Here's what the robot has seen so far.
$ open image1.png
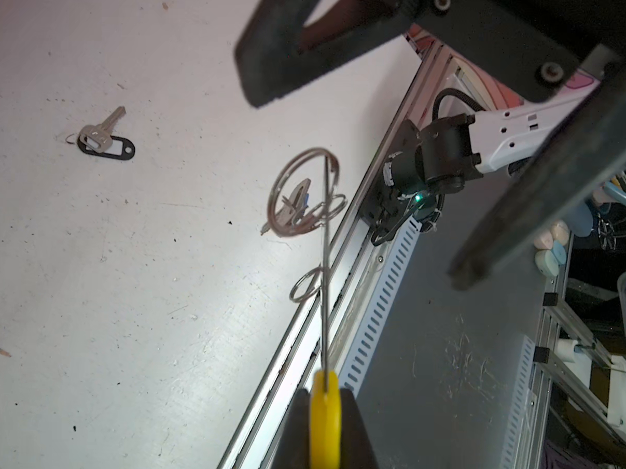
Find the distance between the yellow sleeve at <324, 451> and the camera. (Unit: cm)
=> 6.9 centimeters
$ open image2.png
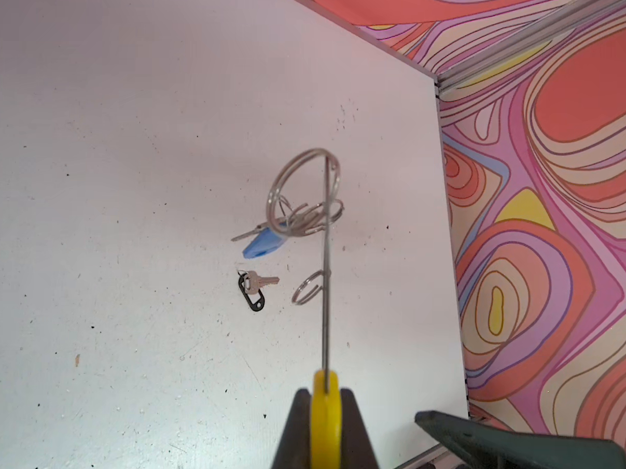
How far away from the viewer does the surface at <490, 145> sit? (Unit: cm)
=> 76.4 centimeters
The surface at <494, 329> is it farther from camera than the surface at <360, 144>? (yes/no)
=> Yes
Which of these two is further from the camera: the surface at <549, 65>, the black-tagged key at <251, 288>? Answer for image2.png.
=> The surface at <549, 65>
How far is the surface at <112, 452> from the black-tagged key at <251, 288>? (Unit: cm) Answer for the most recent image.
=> 20.0 centimeters
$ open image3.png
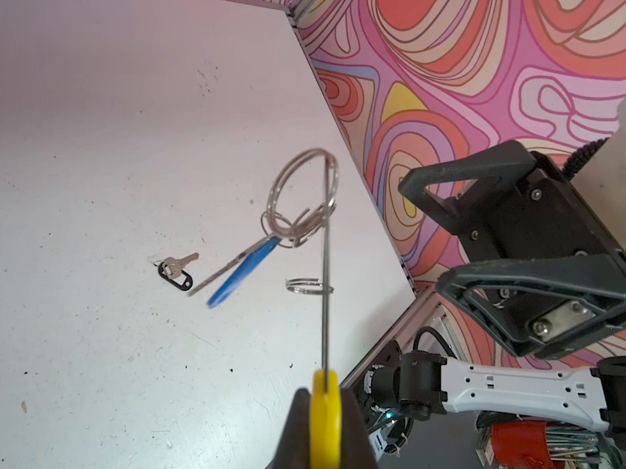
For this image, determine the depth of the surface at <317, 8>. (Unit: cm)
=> 83.1 centimeters
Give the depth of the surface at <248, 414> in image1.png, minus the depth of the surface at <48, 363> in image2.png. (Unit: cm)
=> 7.0 centimeters
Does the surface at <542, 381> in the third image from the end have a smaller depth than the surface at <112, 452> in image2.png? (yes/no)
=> No
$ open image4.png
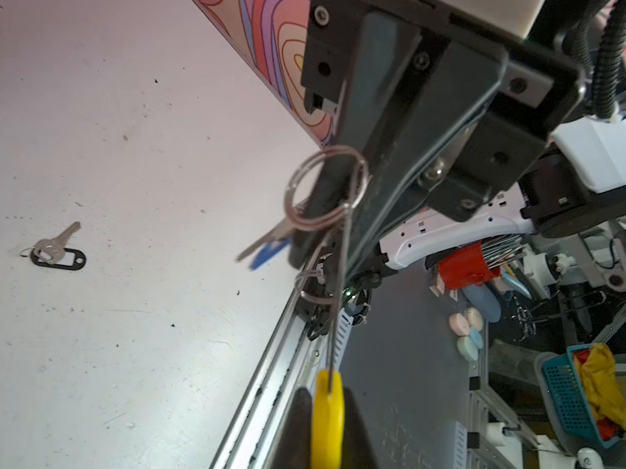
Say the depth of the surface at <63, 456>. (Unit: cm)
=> 34.1 centimeters
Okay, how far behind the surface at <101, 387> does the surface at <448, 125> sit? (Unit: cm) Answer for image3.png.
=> 32.4 centimeters
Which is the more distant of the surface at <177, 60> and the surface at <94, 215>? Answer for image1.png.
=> The surface at <177, 60>
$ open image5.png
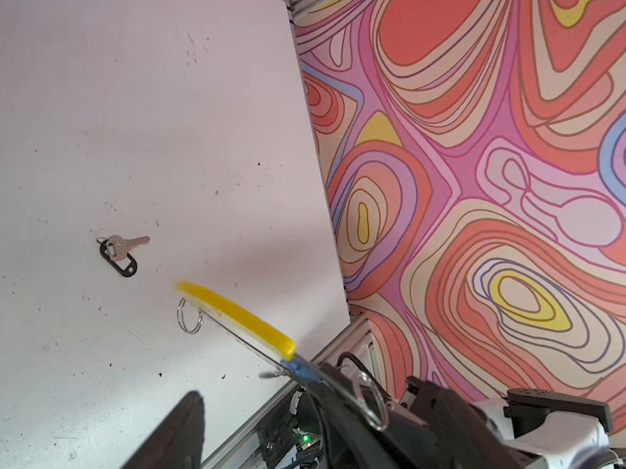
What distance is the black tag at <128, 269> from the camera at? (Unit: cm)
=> 41.9 centimeters
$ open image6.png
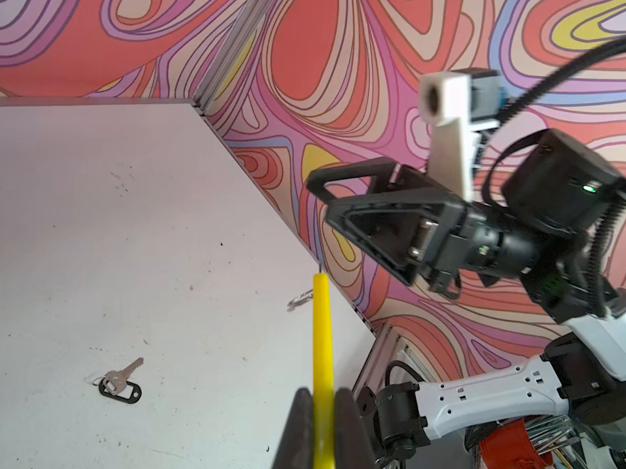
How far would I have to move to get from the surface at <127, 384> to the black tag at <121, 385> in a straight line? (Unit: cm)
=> 0.7 centimeters
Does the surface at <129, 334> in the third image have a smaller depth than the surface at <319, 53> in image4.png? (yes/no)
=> No
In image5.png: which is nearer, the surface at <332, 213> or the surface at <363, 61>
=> The surface at <363, 61>
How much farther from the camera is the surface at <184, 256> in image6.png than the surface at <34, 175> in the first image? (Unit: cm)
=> 28.8 centimeters
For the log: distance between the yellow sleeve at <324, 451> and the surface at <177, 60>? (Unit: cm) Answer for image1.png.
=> 42.5 centimeters
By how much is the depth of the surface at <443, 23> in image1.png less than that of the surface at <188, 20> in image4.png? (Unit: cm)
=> 51.2 centimeters
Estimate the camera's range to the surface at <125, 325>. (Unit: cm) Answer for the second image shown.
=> 36.2 centimeters
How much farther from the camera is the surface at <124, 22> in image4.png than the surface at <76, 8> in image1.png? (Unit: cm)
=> 18.7 centimeters
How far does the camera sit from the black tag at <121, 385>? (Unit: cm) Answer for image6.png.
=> 44.0 centimeters
